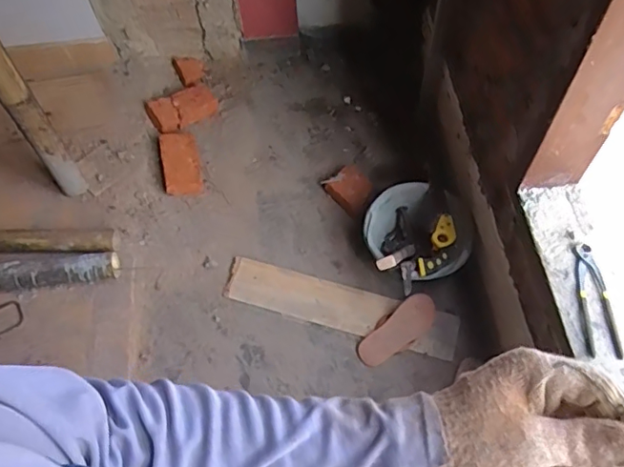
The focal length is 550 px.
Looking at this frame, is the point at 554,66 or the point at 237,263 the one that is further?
the point at 237,263

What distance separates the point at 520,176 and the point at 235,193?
2.764 ft

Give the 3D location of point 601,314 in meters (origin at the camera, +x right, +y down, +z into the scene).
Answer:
(0.505, 0.141, 0.954)

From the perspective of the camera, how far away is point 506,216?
1198 mm

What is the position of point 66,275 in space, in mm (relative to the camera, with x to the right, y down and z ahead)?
(-624, 108, 1389)

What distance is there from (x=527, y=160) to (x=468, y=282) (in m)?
0.355

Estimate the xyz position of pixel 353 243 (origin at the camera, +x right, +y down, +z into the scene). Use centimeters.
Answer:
(11.7, 2.8, 154.6)

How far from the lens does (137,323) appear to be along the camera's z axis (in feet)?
4.754

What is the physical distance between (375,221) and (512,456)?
1.172 metres

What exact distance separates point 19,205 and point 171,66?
0.672 metres

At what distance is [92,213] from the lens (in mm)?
1602

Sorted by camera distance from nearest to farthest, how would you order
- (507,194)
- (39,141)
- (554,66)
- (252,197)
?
(554,66) < (507,194) < (39,141) < (252,197)

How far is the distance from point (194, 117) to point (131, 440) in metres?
1.511

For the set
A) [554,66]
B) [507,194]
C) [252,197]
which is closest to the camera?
[554,66]

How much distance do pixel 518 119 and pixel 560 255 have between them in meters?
0.300

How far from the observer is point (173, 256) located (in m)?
1.539

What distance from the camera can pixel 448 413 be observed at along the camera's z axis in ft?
1.093

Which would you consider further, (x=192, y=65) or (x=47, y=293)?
(x=192, y=65)

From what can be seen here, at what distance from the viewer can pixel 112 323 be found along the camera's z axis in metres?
1.449

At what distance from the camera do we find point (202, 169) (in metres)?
1.645

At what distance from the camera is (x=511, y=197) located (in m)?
1.160

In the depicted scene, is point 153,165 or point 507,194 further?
point 153,165

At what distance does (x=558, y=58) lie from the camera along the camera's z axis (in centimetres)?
90.5
